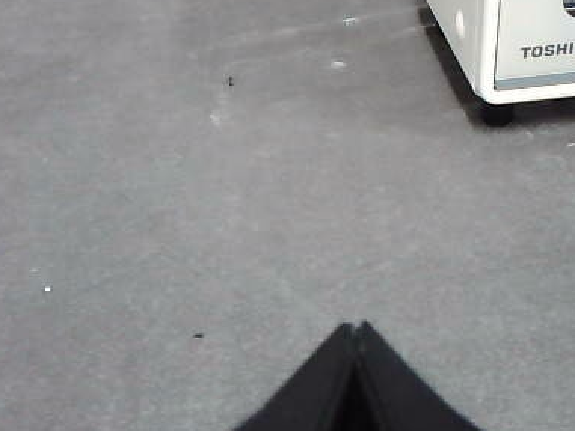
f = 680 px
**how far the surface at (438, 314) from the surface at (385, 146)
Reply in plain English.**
About 0.134 meters.

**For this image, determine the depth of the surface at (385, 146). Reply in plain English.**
0.384 meters.

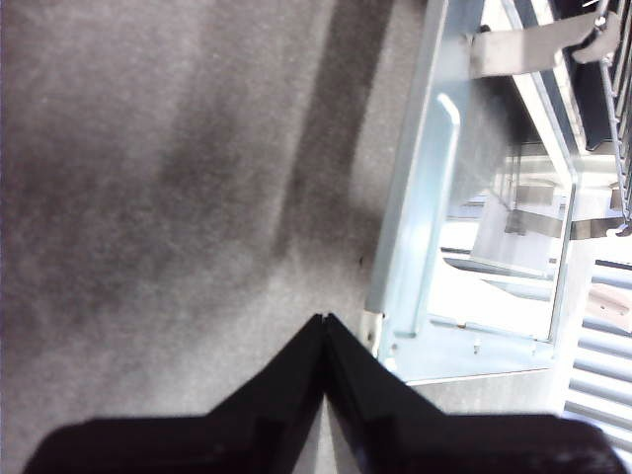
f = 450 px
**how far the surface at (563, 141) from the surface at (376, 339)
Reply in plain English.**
About 0.262 meters.

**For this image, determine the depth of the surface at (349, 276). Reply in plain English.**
0.199 meters.

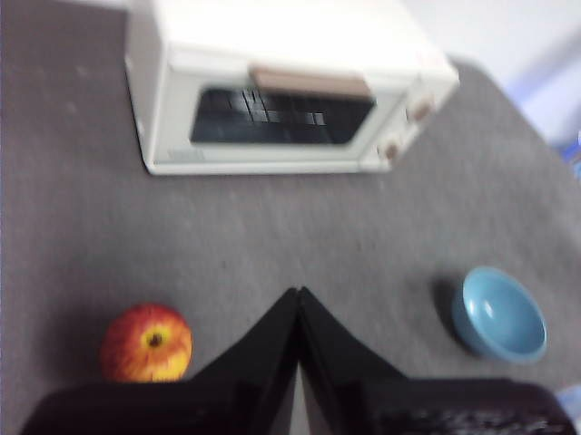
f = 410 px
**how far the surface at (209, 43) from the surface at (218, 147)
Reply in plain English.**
About 0.137 meters.

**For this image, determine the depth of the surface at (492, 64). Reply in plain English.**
1.207 meters.

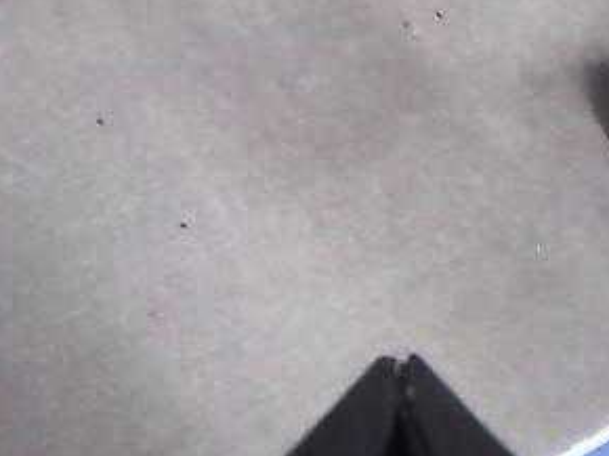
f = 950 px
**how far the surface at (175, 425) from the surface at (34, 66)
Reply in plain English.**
About 0.202 meters.

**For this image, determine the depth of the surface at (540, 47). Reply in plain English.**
0.577 meters.

